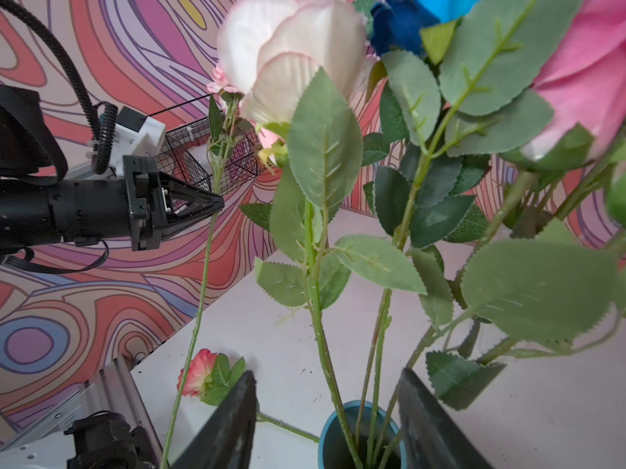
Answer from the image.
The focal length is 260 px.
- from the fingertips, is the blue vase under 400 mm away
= Yep.
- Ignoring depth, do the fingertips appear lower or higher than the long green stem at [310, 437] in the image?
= Higher.
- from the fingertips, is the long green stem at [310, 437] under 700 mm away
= Yep.
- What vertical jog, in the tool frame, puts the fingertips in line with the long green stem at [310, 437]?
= Down 359 mm.
